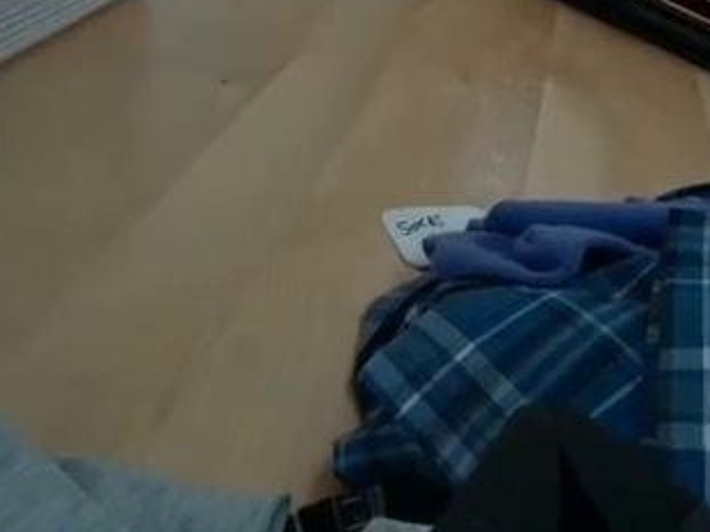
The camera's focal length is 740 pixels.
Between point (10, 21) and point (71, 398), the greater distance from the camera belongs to point (10, 21).
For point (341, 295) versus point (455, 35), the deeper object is point (455, 35).
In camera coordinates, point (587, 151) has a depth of 41.4 centimetres.
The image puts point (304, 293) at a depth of 26.1 centimetres.
